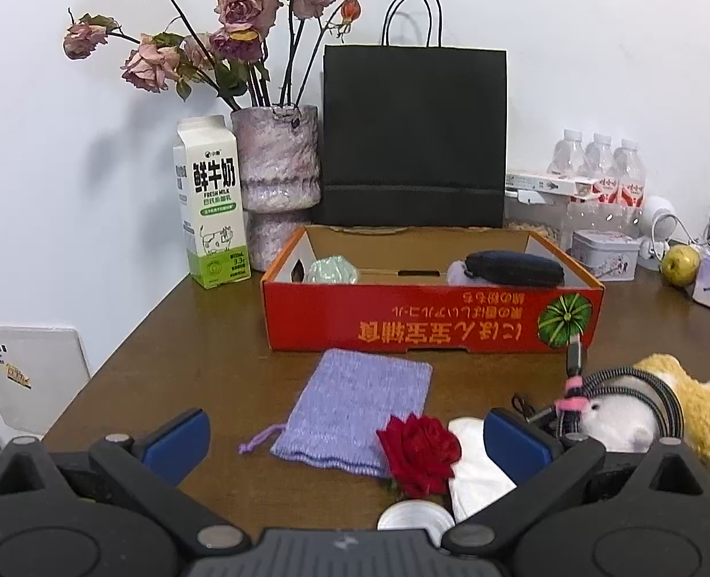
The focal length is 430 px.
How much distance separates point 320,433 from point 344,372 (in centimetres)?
8.4

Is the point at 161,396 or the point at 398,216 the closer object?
the point at 161,396

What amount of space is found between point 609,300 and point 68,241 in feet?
3.165

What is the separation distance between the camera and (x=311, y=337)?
0.402 meters

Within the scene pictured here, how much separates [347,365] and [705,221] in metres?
0.850

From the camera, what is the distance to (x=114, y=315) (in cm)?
78.7

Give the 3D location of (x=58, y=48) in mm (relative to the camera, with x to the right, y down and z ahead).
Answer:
(-567, -474, 586)

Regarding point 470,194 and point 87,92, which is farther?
point 87,92

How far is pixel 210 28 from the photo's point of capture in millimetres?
594

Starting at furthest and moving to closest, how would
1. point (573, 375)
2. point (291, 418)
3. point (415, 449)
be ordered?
point (291, 418) > point (573, 375) > point (415, 449)

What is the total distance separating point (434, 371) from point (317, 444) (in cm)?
14.0

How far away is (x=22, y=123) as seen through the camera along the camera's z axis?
0.635m

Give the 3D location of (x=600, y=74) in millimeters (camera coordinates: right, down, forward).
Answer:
(437, -385, 604)

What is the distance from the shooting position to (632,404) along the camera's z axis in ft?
0.780

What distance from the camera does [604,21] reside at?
0.565 meters

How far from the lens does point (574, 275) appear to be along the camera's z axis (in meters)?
0.434

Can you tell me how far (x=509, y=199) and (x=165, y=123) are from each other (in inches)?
22.63

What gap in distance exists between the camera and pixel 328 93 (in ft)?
1.787

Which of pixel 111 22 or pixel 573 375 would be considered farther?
pixel 111 22

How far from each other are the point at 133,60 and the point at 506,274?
0.473 metres

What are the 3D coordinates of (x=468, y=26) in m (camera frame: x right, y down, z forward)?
(0.186, -0.430, 0.592)

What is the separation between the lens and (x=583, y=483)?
2.93 inches

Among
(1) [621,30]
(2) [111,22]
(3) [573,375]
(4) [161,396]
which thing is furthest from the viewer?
(1) [621,30]
